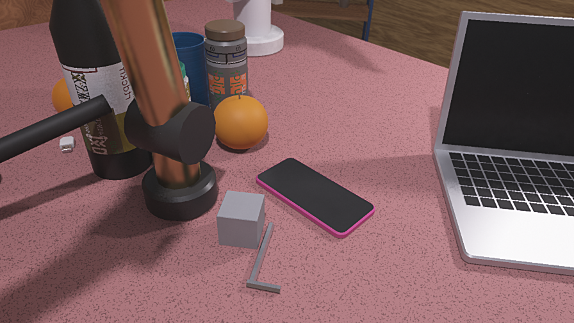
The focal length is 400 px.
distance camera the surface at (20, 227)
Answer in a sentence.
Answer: In this image, the depth of the surface at (20, 227) is roughly 443 mm.
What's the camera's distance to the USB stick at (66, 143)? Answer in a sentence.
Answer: From where the picture was taken, the USB stick at (66, 143) is about 564 mm away.
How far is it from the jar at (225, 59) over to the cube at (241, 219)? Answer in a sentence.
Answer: distance from the jar at (225, 59) to the cube at (241, 219) is roughly 261 mm
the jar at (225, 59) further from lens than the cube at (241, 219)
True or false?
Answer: True
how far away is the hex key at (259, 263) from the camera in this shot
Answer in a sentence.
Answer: Measured from the camera, the hex key at (259, 263) is 404 mm away.
